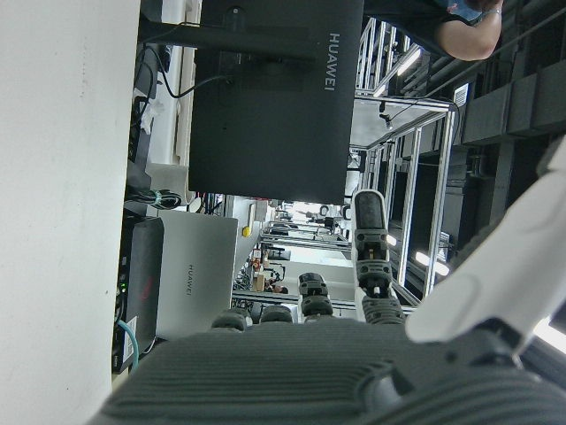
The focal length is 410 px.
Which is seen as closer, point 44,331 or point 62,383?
point 44,331

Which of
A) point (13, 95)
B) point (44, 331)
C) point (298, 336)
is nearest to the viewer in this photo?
point (298, 336)

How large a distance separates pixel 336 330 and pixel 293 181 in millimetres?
651

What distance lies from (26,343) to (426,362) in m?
0.41

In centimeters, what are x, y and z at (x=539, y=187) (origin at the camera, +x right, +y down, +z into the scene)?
(8.0, -0.9, 12.8)

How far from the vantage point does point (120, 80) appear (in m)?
0.52

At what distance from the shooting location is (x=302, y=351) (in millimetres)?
116

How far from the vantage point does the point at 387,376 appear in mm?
104

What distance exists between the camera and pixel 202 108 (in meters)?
0.79

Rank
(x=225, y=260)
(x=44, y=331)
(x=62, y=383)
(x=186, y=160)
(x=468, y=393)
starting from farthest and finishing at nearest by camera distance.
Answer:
(x=186, y=160)
(x=225, y=260)
(x=62, y=383)
(x=44, y=331)
(x=468, y=393)

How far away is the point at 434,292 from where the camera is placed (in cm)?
13.2

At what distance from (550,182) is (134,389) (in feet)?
0.43

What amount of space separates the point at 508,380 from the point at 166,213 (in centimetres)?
86.0

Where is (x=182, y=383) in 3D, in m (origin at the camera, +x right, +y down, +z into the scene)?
(-0.026, 0.042, 0.104)

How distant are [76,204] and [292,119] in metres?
0.43

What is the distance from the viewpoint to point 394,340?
0.12 metres

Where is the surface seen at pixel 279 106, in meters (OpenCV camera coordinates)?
(-0.009, -0.203, 0.764)

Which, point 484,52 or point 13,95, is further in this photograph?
point 484,52

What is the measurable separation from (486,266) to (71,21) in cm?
44.2

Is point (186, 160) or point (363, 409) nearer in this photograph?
point (363, 409)

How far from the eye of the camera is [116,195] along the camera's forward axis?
0.55 meters

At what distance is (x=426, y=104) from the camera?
2071 millimetres

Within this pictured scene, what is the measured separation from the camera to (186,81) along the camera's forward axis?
104.1 centimetres
